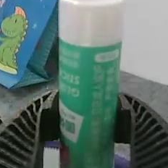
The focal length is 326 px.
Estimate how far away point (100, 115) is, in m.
0.111
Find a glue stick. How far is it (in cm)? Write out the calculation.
Location: (90, 73)
Edge pixels: (59, 100), (116, 100)
Size in pixels = 116 - 59 = 57 px
Actual size ≈ 2.0 cm
Distance = focal length * actual size / size in pixels = 326 * 2.0 / 57 = 11.4 cm
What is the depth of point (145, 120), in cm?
10.7
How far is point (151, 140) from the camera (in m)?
0.096
